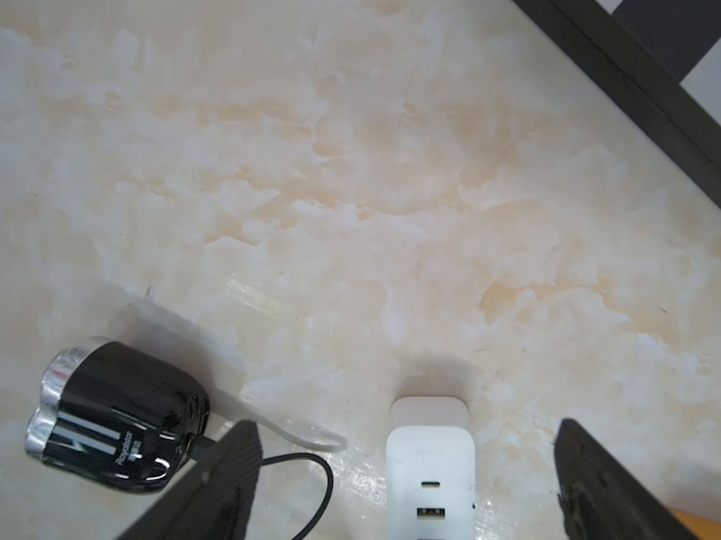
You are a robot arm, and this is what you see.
- Side offset from my fingertips to the white power strip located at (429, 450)?
- right 9 mm
- What is the forward (approach-axis) distance from the jaw tips to the white power strip?
- approximately 39 mm
